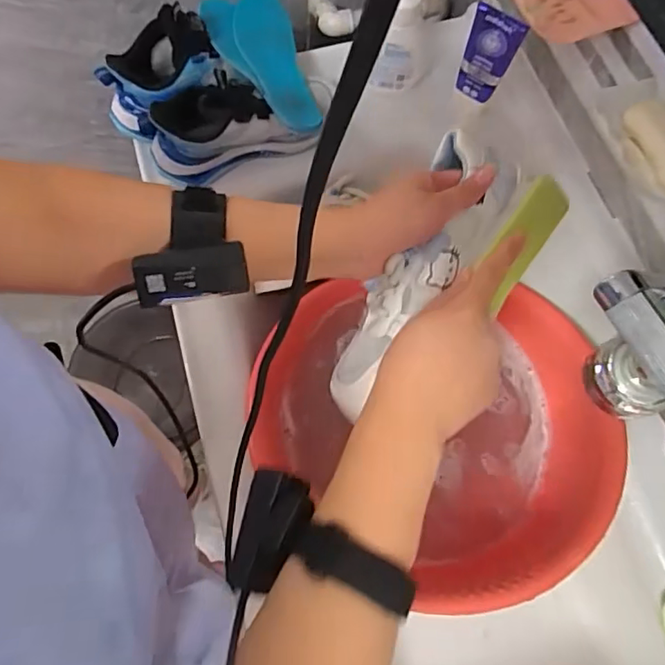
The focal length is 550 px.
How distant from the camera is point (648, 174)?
49.5 centimetres

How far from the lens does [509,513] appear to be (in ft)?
1.965

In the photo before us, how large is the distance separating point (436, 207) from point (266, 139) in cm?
28.4

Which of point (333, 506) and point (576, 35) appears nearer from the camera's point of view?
point (333, 506)

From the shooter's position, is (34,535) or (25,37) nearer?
(34,535)

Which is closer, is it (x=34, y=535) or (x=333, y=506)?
(x=34, y=535)

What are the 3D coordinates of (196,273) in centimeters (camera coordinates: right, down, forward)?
(-8.3, -3.7, 33.1)

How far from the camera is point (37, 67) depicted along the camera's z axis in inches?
30.67

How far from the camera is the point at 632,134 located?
49.2 centimetres

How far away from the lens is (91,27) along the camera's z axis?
2.476ft

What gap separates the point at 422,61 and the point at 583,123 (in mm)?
217

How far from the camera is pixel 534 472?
61.2 cm

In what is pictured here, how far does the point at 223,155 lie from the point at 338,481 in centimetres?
43.3

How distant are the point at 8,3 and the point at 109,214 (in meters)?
0.570

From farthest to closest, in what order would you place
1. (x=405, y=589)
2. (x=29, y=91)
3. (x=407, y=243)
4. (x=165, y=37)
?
(x=29, y=91)
(x=165, y=37)
(x=407, y=243)
(x=405, y=589)

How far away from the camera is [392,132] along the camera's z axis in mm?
731

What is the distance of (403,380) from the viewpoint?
344mm

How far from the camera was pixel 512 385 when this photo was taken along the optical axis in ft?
2.107

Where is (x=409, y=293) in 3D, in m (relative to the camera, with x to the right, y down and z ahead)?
(0.057, -0.031, 0.411)

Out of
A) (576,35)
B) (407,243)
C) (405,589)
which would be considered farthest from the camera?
(576,35)

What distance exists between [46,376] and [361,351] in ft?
0.761

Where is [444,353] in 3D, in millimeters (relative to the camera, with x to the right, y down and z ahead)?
(69, 12, 344)

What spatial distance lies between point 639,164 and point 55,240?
0.486 m
